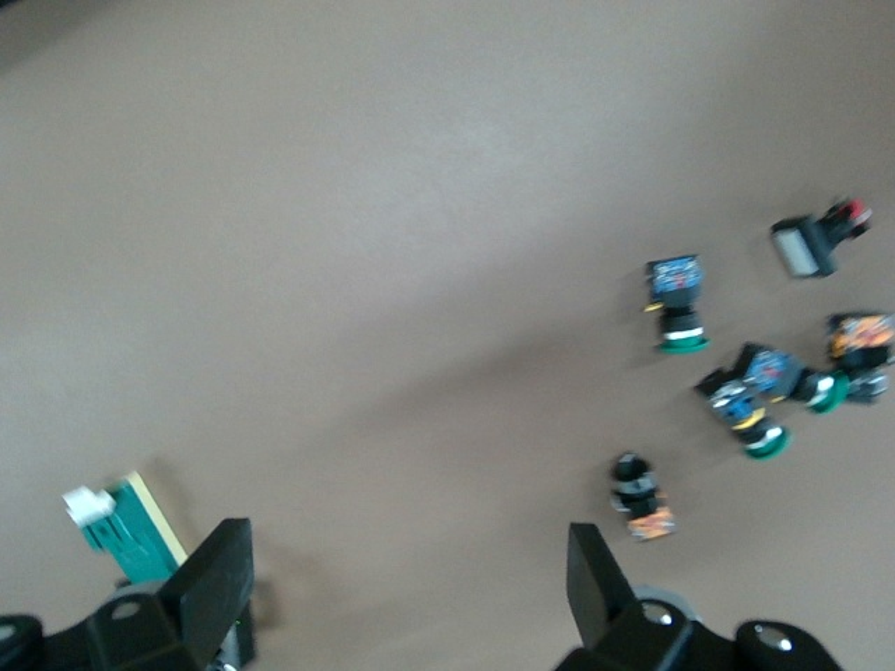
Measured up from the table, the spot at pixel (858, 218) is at 1.8 cm.
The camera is 46.8 cm above the table.
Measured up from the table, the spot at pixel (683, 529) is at 0.0 cm.
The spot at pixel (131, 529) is 3.6 cm above the table.
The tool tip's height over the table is 32.1 cm.
